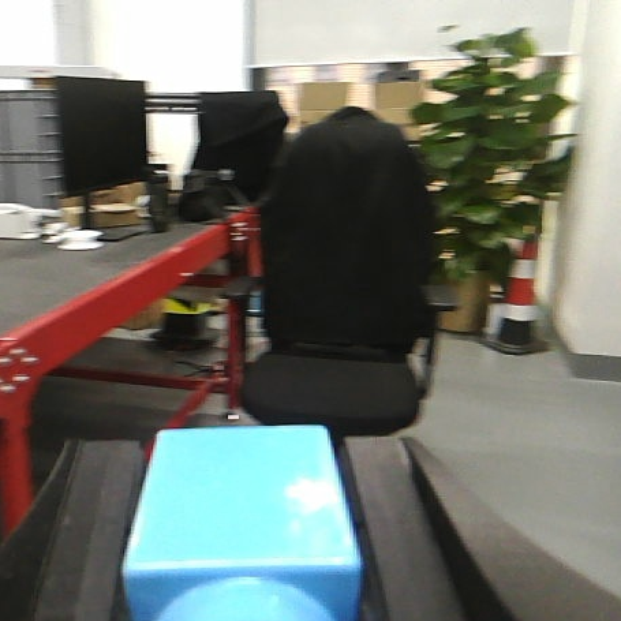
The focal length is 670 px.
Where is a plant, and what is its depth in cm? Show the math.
Pixel: (490, 149)
Opposite edges: (477, 38), (515, 238)
Size in the image = √((515 − 477)² + (238 − 38)²) = 204 px
Real size ≈ 96.4 cm
Distance = focal length × real size / size in the image = 670 × 96.4 / 204 = 316.6 cm
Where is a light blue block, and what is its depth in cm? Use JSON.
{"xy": [243, 526], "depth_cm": 8.6}
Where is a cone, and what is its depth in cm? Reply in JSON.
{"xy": [519, 295], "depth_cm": 309.3}
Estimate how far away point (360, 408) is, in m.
1.69
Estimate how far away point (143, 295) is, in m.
1.60
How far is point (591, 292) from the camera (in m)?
2.71
